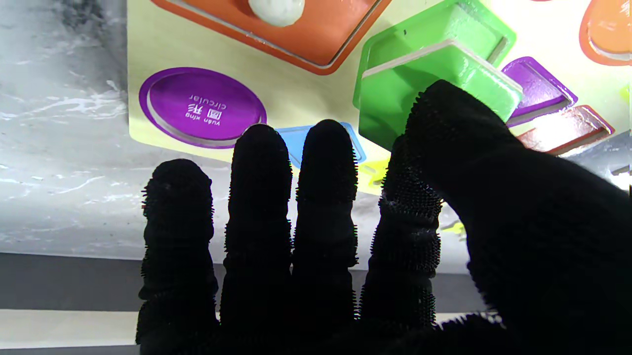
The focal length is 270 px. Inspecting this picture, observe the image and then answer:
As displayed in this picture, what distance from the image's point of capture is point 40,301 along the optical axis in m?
0.303

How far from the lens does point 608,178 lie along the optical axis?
0.211m

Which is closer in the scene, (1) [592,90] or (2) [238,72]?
(2) [238,72]

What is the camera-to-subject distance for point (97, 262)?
34.3 centimetres

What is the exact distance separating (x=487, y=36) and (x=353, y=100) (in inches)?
1.93

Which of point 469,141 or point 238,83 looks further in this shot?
point 238,83

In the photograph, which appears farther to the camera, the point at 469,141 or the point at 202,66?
the point at 202,66

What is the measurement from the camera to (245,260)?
0.097 m

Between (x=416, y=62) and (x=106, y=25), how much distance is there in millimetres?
98

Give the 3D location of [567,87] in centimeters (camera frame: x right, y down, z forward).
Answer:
(10.8, -4.0, 11.3)

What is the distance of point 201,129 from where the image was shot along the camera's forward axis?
0.124 metres

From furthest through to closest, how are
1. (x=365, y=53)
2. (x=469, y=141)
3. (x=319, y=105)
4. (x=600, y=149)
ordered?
1. (x=600, y=149)
2. (x=319, y=105)
3. (x=365, y=53)
4. (x=469, y=141)

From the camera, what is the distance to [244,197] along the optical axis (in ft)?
0.313

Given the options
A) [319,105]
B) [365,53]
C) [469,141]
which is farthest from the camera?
[319,105]

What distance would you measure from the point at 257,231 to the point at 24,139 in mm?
130

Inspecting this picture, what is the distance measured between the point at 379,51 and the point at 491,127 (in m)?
0.045

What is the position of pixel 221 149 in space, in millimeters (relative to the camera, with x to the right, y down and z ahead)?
(-45, -16, 135)

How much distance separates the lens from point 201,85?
3.96 inches

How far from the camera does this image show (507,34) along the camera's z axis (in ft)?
0.289

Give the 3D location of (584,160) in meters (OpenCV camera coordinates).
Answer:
(0.189, -0.014, 0.184)

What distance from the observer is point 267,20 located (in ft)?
0.227

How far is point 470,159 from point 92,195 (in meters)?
0.229

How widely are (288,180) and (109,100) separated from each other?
0.269ft
